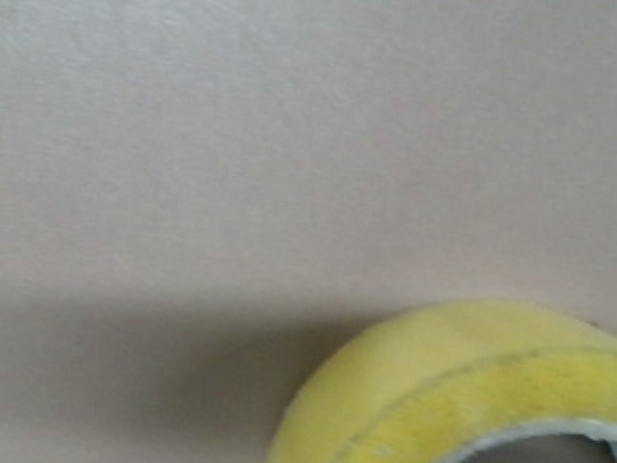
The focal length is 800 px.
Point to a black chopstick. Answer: I can't find the black chopstick in this picture.
